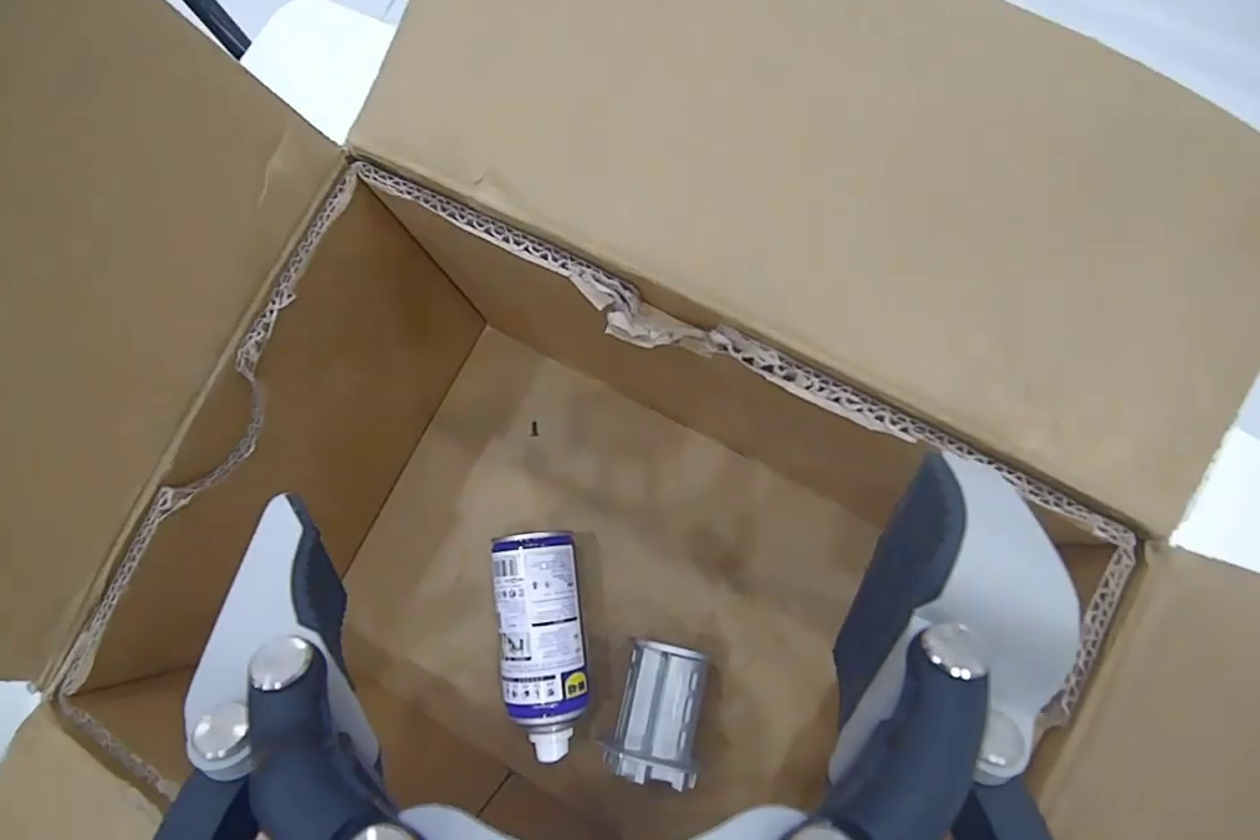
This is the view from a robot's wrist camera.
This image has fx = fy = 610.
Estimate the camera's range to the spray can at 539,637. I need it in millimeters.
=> 301
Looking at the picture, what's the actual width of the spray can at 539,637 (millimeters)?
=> 44
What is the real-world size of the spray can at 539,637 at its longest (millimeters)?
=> 114
